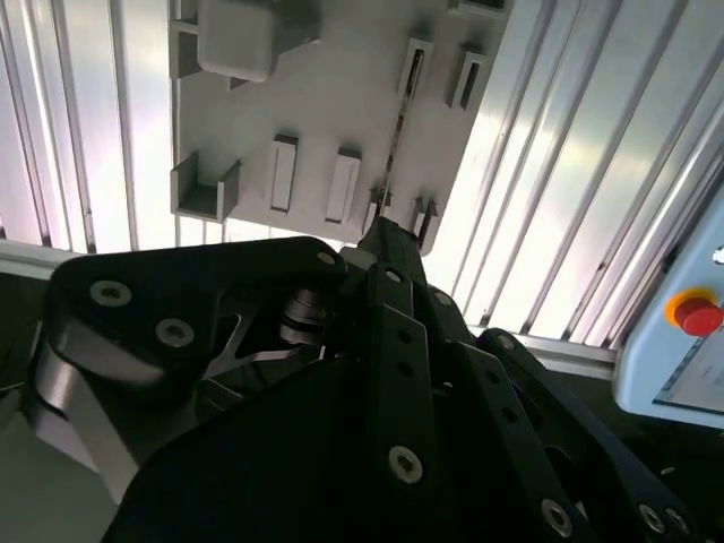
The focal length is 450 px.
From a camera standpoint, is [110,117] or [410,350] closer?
[410,350]

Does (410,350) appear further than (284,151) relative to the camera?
No

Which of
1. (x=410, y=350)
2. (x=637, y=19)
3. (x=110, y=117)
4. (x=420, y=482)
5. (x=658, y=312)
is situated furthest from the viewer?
(x=658, y=312)

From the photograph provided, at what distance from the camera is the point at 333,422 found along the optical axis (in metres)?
0.076

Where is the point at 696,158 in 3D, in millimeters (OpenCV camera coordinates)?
(247, -80, 326)

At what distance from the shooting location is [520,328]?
415 mm

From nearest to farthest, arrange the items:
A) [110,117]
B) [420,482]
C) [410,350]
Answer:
[420,482] → [410,350] → [110,117]

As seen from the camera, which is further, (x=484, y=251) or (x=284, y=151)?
(x=484, y=251)

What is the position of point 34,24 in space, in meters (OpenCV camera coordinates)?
(-0.221, -0.165, 0.301)

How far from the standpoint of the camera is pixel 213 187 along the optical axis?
0.347 meters

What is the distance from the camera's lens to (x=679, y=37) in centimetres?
28.7

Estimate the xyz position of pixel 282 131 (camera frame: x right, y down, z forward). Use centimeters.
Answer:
(-5.6, -9.8, 32.2)

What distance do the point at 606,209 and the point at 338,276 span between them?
12.34 inches

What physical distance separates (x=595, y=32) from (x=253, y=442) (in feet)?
1.086

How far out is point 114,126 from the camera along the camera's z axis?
33.4 cm

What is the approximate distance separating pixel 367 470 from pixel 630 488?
2.22 inches

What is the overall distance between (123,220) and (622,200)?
0.405 metres

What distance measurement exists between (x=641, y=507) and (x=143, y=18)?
1.176ft

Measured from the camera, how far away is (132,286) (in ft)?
0.258

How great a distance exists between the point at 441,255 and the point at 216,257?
30.0 centimetres

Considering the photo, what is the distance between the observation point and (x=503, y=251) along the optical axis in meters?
0.375

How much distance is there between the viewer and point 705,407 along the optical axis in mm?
413

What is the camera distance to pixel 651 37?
0.288 meters
